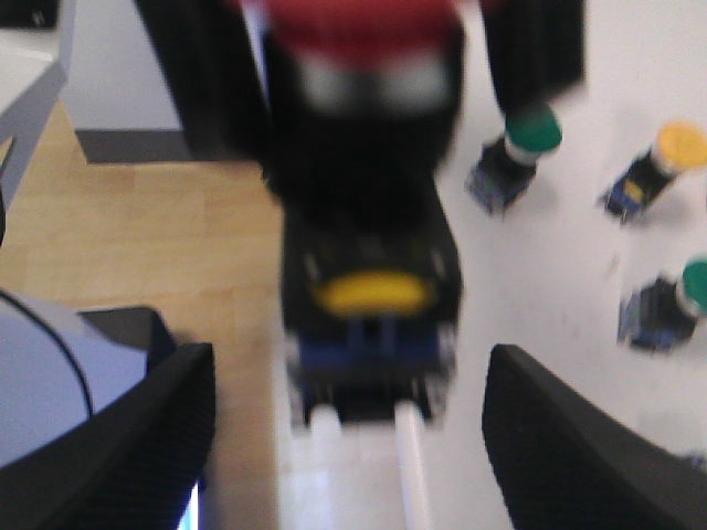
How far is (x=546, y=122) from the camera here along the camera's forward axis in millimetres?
371

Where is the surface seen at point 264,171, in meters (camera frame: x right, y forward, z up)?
(-0.015, 0.096, 0.014)

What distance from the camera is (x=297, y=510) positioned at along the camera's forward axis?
102.2cm

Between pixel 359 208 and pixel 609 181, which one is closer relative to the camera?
pixel 359 208

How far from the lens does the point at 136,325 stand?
0.888 meters

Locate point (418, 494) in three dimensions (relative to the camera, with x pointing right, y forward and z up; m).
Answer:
(0.041, 0.330, -0.146)

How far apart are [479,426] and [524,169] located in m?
0.178

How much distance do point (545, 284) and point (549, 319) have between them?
2.7cm

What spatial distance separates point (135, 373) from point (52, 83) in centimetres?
52.3

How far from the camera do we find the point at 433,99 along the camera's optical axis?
83 millimetres

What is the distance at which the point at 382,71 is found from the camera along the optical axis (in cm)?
7.9

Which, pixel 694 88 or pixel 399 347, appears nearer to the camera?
pixel 399 347

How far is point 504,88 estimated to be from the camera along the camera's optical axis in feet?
0.270

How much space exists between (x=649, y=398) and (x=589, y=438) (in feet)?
1.151

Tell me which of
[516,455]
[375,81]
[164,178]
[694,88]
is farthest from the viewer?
[164,178]

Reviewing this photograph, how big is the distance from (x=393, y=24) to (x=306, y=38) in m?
0.012

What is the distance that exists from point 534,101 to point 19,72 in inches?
15.58

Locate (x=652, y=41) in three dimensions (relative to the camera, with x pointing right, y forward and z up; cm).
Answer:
(29.0, 52.6, 20.2)

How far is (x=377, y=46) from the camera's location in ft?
0.250

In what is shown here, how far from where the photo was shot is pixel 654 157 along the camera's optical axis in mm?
383

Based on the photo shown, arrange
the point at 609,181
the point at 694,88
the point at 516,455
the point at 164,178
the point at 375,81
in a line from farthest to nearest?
the point at 164,178, the point at 694,88, the point at 609,181, the point at 516,455, the point at 375,81

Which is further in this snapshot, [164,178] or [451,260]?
[164,178]

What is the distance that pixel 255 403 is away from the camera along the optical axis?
1.077 metres
